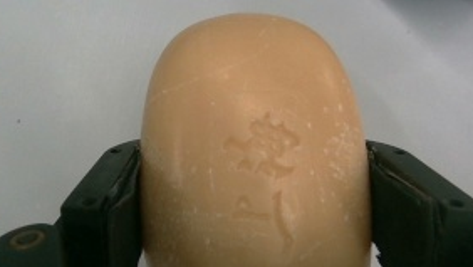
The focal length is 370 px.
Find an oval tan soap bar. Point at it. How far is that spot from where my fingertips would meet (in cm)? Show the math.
Where the fingertips would meet: at (251, 167), depth ≈ 11.2 cm
Oval tan soap bar: at (255, 215), depth ≈ 7.3 cm
Ahead = object depth - fingertip depth = 7.3 - 11.2 = -3.9 cm
Right of the fingertips ≈ -0.2 cm
Down from the fingertips ≈ 0.7 cm
Total distance = √(ahead² + right² + down²) = √((-3.9)² + (-0.2)² + 0.7²) = 4.0 cm
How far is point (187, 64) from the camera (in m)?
0.084
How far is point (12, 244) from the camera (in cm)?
6.4
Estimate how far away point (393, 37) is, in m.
0.174
